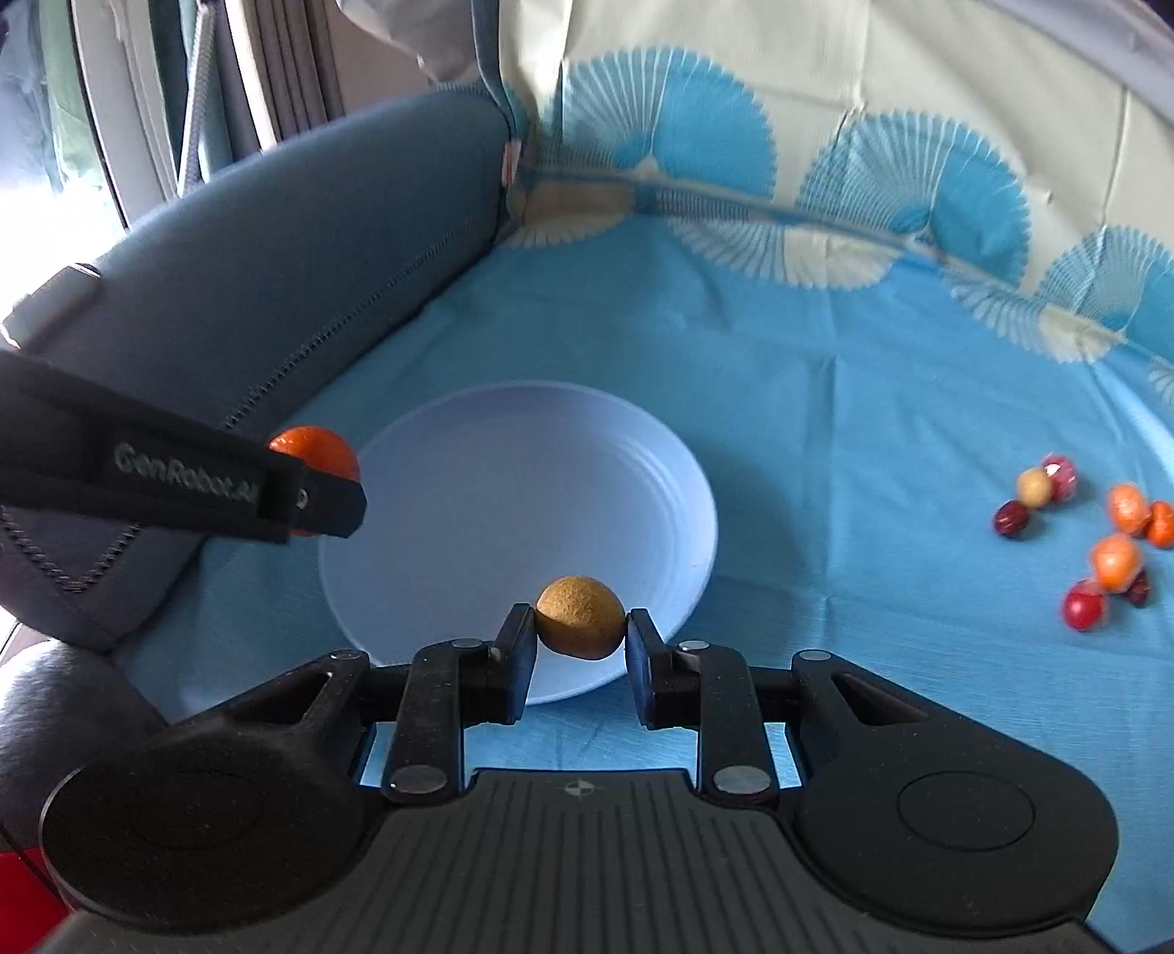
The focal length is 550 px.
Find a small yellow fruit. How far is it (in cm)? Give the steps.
Pixel: (580, 621)
Endpoints: (572, 656), (588, 577)
Apparent size = √((588 − 572)² + (656 − 577)²) = 81 px
Real size ≈ 2.0 cm
Distance = focal length × real size ÷ apparent size = 550 × 2.0 ÷ 81 = 13.6 cm
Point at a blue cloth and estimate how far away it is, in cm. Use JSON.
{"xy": [862, 432], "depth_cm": 33.1}
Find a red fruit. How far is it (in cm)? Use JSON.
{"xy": [1012, 518], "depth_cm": 26.1}
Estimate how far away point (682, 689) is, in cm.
9.4
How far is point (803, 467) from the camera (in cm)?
31.4
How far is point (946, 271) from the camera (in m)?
0.448
